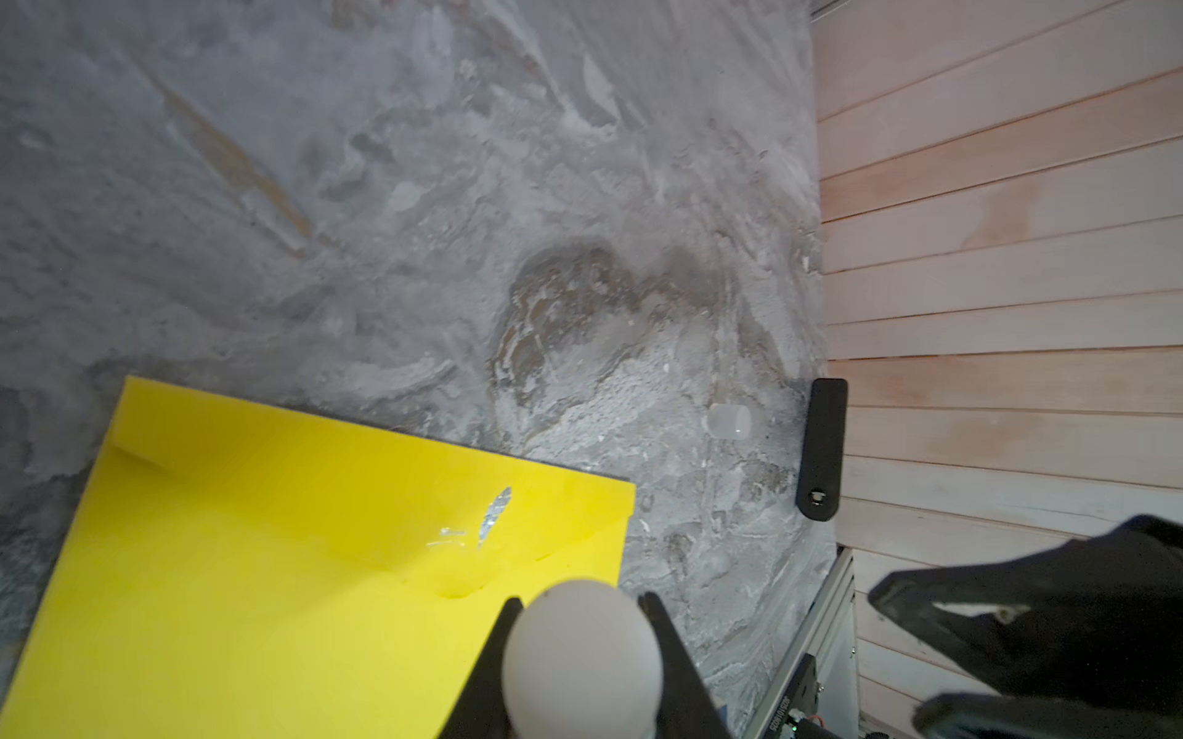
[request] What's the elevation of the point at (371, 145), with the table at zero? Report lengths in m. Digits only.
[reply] 0.000
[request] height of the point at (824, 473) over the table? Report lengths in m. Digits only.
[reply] 0.025
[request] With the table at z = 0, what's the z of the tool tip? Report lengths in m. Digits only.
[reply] 0.094
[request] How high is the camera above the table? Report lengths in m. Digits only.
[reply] 0.161
